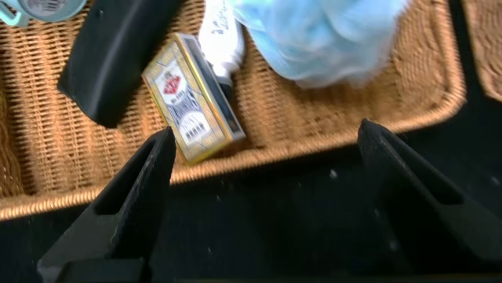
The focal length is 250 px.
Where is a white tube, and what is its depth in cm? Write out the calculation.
Location: (220, 31)
Edges: (199, 43), (244, 43)
Size in pixels = 244 − 199 = 45 px
Physical size ≈ 3.8 cm
Distance = focal length × physical size ÷ size in pixels = 250 × 3.8 ÷ 45 = 21.1 cm
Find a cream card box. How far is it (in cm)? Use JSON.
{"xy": [192, 98], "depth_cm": 20.7}
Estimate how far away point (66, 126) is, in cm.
24.6
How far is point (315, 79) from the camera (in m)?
0.198
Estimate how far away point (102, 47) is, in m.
0.213
